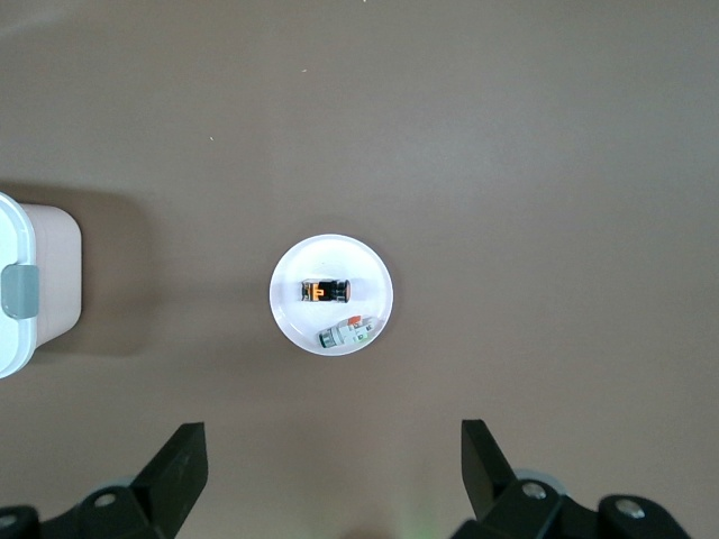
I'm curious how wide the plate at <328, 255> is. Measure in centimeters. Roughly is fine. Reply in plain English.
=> The plate at <328, 255> is roughly 18 centimeters across.
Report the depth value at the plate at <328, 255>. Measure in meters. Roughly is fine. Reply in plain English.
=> The plate at <328, 255> appears at a camera distance of 0.66 meters.
